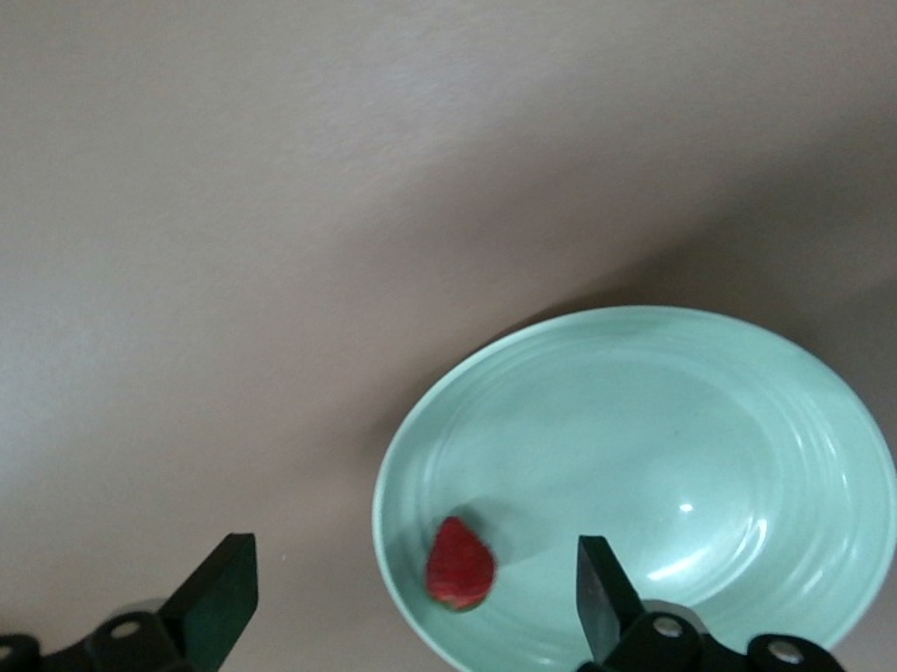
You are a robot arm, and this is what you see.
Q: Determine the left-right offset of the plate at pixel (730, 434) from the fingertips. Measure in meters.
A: 0.119 meters to the right.
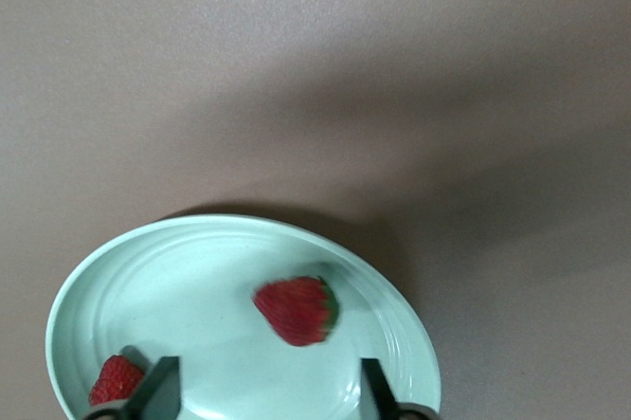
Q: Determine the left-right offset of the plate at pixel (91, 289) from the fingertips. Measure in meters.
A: 0.090 meters to the left.
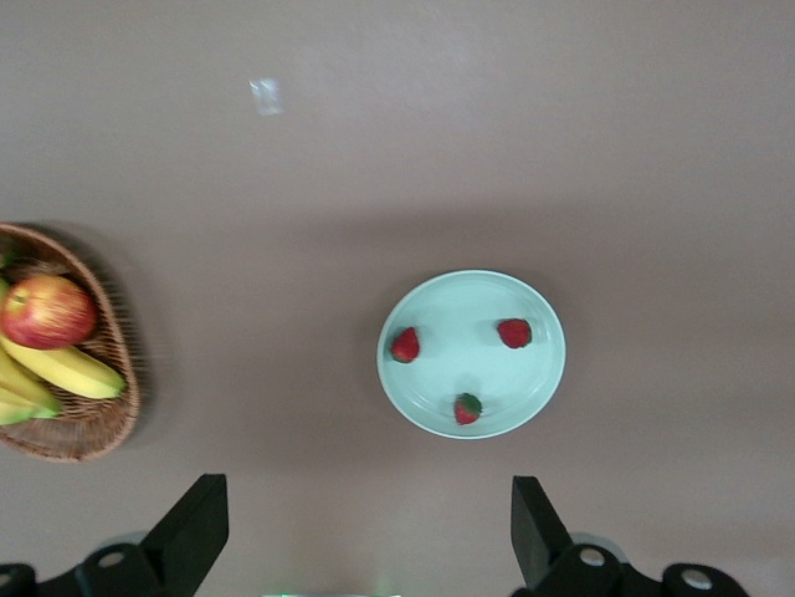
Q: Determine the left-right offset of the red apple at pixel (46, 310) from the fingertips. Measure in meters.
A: 0.326 meters to the left.
